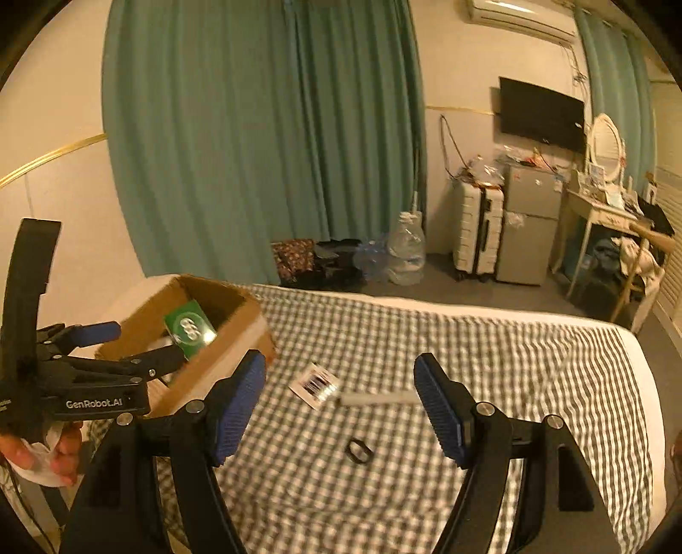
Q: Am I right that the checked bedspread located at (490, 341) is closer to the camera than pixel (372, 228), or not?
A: Yes
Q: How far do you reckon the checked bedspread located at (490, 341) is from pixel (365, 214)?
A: 188.4 centimeters
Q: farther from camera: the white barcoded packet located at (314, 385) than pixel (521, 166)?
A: No
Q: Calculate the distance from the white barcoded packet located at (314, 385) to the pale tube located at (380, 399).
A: 11.0 centimeters
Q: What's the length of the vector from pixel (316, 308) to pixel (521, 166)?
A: 152.8 centimeters
